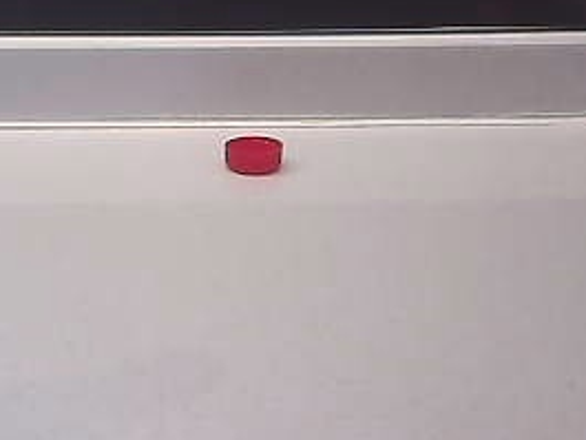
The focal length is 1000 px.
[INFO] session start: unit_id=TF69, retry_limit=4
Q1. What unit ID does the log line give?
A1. The unit ID is TF69.

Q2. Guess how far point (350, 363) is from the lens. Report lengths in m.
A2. approximately 0.380 metres

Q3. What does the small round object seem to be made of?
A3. It seems to be made of plastic.

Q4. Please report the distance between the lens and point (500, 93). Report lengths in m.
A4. approximately 0.670 metres

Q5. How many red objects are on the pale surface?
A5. There is one red object.

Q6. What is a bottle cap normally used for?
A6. Sealing a bottle.

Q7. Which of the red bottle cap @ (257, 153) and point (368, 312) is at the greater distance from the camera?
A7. the red bottle cap @ (257, 153)

